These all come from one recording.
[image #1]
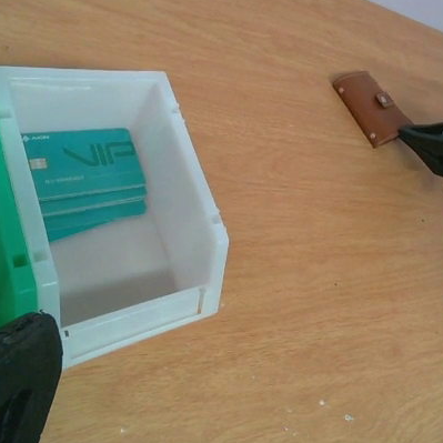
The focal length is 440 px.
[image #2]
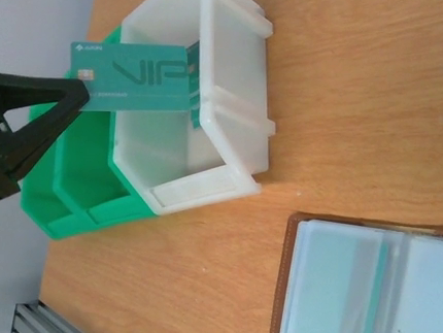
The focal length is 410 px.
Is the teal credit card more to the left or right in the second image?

left

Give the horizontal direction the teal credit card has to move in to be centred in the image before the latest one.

right

